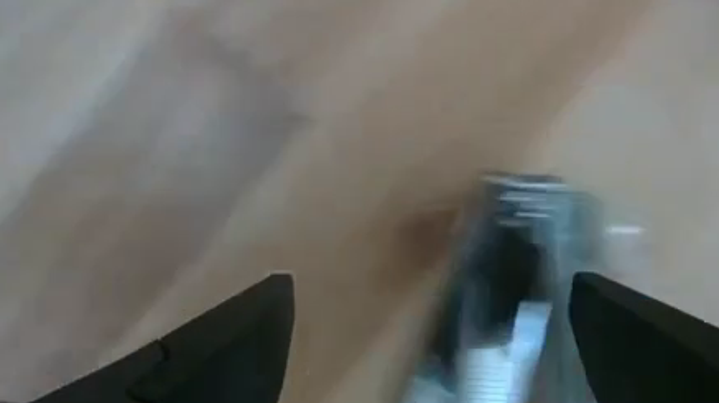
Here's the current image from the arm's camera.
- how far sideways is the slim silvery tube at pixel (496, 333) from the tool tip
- right 13mm
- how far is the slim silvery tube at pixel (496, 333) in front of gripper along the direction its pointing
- 5mm
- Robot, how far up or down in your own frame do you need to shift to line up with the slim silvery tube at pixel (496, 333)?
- down 12mm
